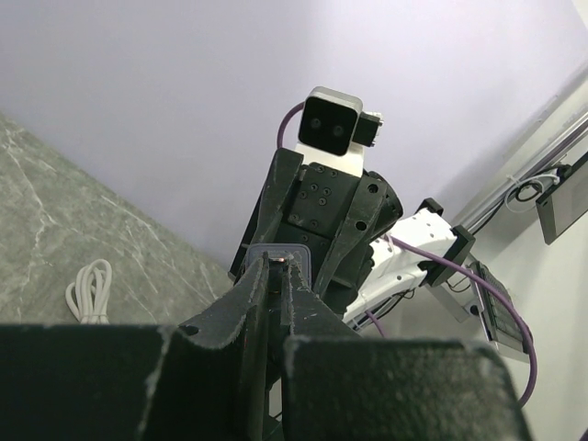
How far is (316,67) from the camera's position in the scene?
661 mm

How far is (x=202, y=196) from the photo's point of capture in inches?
29.04

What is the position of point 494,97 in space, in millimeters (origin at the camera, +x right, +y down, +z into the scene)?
(409, -253, 722)

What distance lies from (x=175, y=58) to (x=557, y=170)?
2.371 feet

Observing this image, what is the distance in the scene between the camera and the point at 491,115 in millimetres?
736

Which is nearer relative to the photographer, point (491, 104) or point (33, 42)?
point (33, 42)

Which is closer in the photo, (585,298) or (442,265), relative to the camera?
(442,265)

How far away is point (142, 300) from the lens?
1.735 feet

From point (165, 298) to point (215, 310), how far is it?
0.522 metres

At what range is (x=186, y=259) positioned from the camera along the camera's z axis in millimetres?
694

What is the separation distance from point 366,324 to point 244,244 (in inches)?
26.37

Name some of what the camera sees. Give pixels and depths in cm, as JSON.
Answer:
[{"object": "block", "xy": [303, 256], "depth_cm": 15.5}]

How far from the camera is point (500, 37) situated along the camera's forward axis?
2.212 ft

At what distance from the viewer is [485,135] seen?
75.2 cm

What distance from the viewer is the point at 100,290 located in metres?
0.443

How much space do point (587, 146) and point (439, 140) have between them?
28.5cm

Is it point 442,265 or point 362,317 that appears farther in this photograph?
point 362,317

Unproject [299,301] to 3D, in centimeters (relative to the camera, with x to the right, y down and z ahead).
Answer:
(0.2, 2.1, 9.7)
